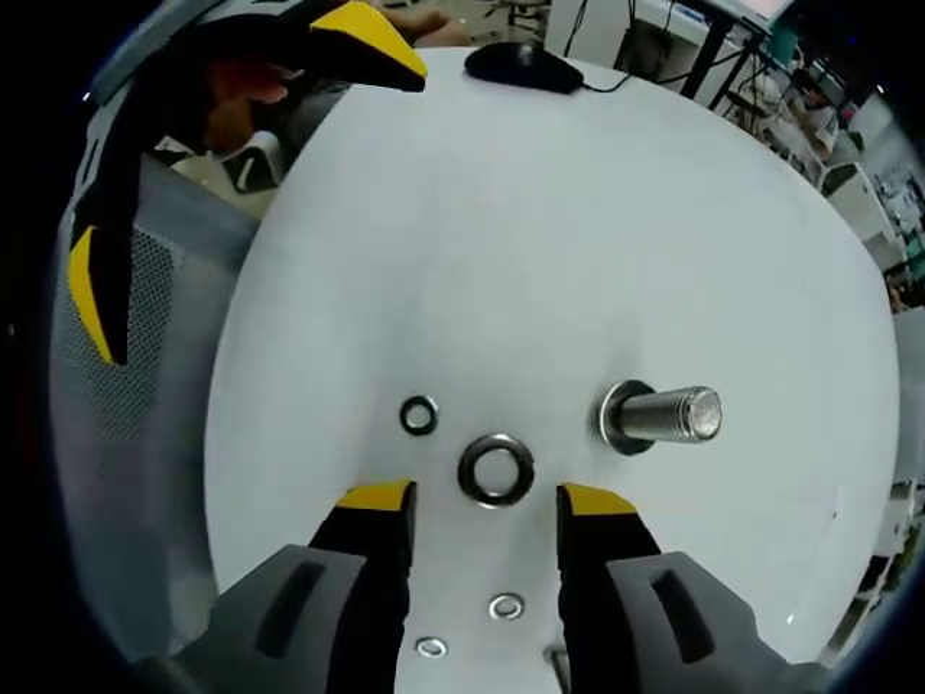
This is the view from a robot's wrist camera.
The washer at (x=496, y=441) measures 1.4 inches across.
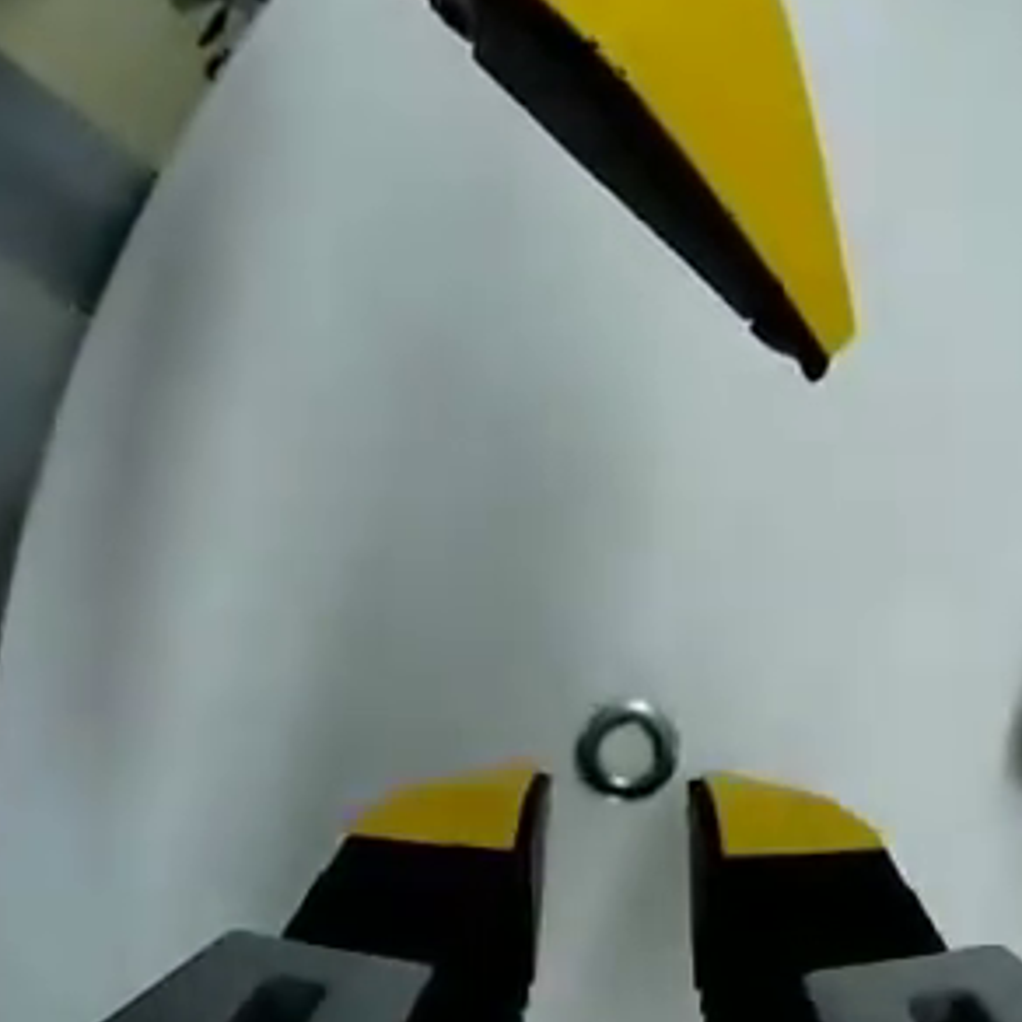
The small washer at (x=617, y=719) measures 0.7 inches across.
